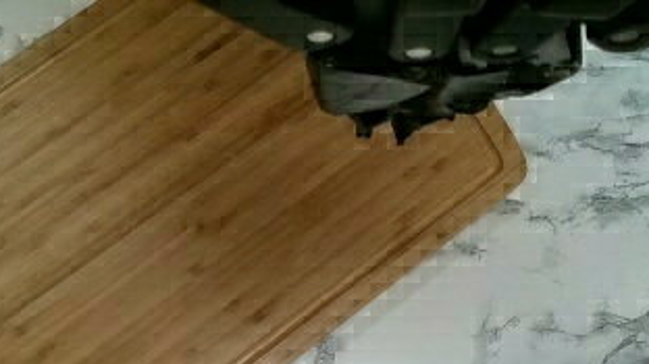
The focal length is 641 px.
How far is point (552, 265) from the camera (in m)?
0.434
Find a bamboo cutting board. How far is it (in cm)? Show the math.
Location: (164, 240)
Edge pixels: (45, 38), (294, 358)
Apparent size = √((294 - 45)² + (358 - 38)²) = 405 px
Actual size ≈ 29.4 cm
Distance = focal length · actual size / apparent size = 641 · 29.4 / 405 = 46.5 cm
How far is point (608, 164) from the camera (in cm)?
45.0
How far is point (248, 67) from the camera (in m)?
0.459
